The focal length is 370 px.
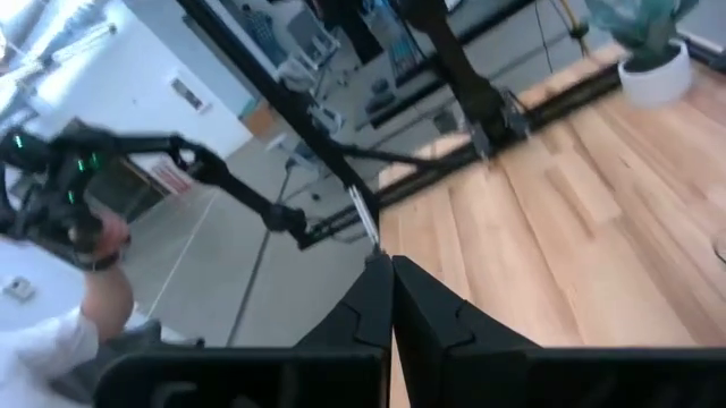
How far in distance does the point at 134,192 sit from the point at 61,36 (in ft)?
7.000

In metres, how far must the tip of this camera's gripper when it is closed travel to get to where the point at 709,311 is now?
0.541

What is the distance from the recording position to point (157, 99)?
4.951m

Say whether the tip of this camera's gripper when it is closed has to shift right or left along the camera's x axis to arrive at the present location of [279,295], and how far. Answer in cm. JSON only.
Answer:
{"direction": "left", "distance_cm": 57.6}

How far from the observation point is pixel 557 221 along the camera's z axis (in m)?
0.651

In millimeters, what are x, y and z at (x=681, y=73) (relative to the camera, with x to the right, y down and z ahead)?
(572, -241, 647)

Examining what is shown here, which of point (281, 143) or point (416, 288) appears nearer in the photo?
point (416, 288)

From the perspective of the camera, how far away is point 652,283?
1.628 feet

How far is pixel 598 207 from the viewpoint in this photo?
621mm

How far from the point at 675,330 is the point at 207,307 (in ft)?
10.535

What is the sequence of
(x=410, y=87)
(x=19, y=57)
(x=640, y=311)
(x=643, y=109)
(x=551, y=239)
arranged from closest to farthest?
(x=640, y=311) < (x=551, y=239) < (x=643, y=109) < (x=410, y=87) < (x=19, y=57)

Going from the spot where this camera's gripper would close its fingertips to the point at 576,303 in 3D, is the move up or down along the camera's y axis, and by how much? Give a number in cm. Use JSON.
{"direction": "down", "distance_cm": 12.2}

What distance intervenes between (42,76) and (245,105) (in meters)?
2.393

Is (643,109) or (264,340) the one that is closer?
(643,109)

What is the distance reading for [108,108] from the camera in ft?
15.678

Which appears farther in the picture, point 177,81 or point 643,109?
point 177,81

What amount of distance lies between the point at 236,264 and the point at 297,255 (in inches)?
33.36

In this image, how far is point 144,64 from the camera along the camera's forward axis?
4773mm

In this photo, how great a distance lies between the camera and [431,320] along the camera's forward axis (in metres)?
0.068

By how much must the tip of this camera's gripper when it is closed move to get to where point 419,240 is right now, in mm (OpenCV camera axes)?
(123, 56, 731)

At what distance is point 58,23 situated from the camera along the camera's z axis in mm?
4232

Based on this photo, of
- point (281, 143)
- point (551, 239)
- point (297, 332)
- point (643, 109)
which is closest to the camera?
point (551, 239)

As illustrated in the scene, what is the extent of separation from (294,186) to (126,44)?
3144 millimetres

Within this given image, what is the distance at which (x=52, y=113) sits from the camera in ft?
15.067

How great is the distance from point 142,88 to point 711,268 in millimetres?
5775

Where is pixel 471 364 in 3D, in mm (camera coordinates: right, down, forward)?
(15, 22, 51)

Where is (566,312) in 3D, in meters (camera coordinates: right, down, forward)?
(0.306, 0.154, 0.540)
